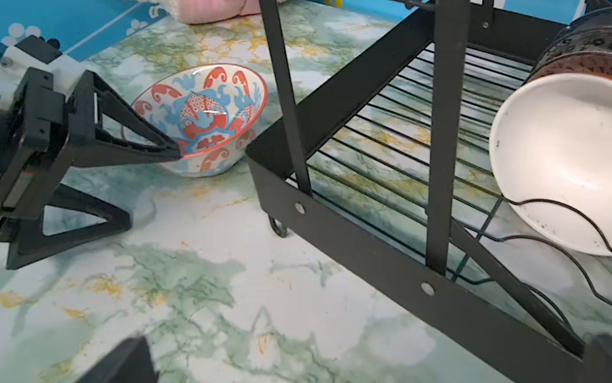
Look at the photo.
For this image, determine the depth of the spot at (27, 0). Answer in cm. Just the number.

59.7

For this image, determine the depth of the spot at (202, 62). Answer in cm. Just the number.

55.1

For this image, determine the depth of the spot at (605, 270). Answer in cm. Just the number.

29.3

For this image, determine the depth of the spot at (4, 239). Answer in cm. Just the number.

32.7

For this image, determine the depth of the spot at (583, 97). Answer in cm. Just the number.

25.3

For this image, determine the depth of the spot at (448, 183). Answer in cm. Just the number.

19.0

